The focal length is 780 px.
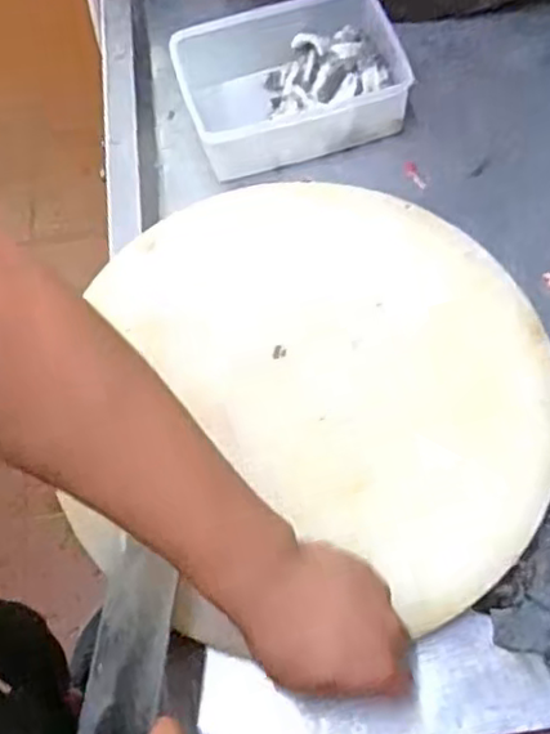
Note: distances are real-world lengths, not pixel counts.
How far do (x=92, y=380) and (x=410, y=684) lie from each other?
0.346 meters

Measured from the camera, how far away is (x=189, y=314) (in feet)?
2.090

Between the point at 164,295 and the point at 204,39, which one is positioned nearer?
the point at 164,295

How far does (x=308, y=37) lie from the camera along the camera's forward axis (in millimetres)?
781

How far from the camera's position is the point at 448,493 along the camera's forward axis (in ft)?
1.877

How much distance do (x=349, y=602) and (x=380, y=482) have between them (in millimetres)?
153

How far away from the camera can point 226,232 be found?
654 millimetres

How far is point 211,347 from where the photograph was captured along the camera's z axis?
2.061 ft

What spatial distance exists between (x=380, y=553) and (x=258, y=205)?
30.3cm

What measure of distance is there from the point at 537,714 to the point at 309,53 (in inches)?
24.46

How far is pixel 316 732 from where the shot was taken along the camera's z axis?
54.6 centimetres

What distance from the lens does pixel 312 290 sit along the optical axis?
63.8 cm

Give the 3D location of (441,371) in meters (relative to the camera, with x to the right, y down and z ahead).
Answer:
(0.132, 0.004, 0.611)

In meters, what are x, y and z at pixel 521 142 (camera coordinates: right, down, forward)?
(0.237, -0.216, 0.750)

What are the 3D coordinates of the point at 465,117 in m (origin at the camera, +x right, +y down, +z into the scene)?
(0.188, -0.245, 0.773)

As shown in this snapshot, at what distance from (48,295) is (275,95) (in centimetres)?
51.1

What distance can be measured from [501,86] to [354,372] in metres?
0.367

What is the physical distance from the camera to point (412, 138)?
76.7 centimetres

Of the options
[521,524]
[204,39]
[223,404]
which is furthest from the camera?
[204,39]

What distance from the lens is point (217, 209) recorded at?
2.174 feet

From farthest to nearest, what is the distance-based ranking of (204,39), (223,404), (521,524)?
1. (204,39)
2. (223,404)
3. (521,524)

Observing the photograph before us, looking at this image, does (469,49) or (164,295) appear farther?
(469,49)
